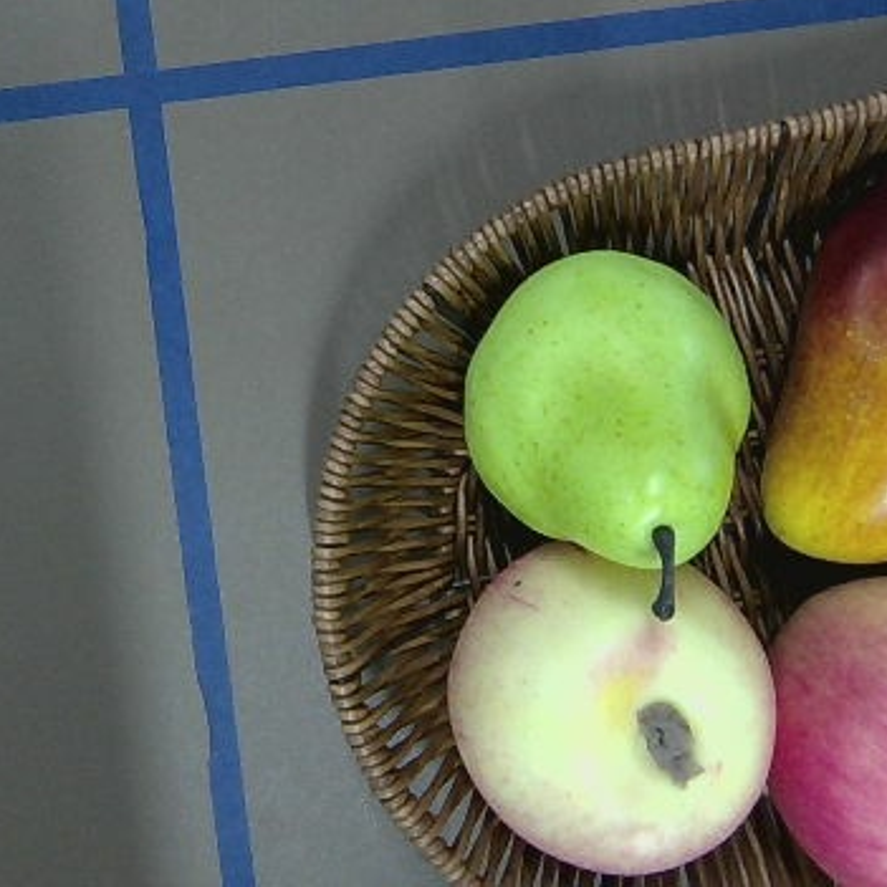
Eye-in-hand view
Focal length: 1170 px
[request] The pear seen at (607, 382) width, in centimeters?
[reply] Just about 7.1 centimeters.
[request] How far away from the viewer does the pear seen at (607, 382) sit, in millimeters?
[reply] It's roughly 277 millimeters from the lens.
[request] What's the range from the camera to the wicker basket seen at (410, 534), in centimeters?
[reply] About 34.1 centimeters.
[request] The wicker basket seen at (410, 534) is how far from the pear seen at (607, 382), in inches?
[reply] My estimate is 3.6 inches.
